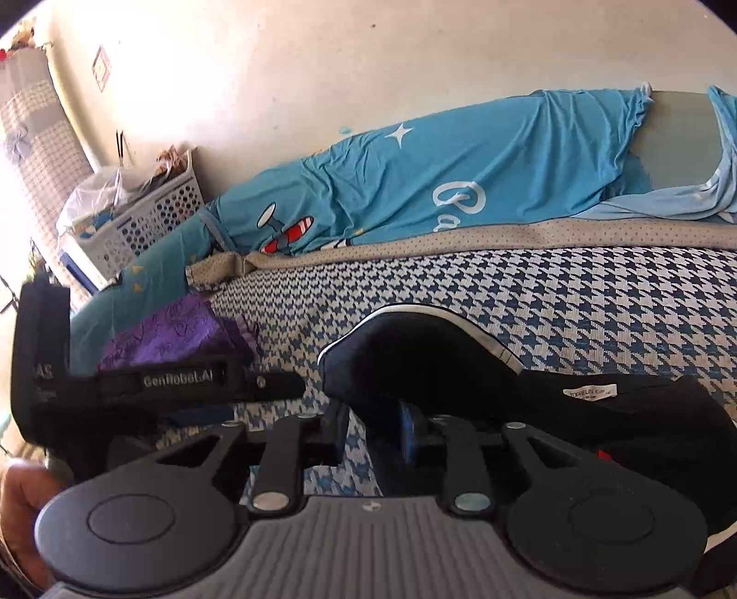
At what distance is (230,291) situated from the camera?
0.653 m

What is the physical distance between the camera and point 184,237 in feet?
2.216

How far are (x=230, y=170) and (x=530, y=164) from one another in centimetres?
70.1

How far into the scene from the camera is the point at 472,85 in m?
0.403

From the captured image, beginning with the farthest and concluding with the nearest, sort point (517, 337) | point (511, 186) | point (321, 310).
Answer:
1. point (321, 310)
2. point (511, 186)
3. point (517, 337)

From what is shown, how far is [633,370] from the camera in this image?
0.208m

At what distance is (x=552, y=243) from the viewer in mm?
358

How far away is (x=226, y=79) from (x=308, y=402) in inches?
27.99

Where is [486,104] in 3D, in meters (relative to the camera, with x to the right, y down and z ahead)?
(0.153, -0.287, 0.372)

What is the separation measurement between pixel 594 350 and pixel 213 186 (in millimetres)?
935

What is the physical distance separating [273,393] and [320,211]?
1.537 ft

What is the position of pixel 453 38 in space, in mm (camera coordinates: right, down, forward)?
(120, -408, 363)

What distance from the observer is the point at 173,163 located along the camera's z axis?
2.461 ft

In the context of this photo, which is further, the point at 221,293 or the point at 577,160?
the point at 221,293

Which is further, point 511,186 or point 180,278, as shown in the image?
point 180,278

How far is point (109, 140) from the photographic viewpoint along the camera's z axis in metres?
0.919

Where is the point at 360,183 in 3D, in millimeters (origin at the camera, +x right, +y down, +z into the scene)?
(-16, -213, 508)

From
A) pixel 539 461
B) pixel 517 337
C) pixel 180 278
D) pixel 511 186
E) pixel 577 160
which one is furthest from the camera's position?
pixel 180 278

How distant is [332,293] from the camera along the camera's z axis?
484mm

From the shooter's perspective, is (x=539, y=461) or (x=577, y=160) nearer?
(x=539, y=461)

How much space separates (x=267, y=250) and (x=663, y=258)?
0.674 m

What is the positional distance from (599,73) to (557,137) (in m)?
0.146

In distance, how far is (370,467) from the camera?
10.03 inches
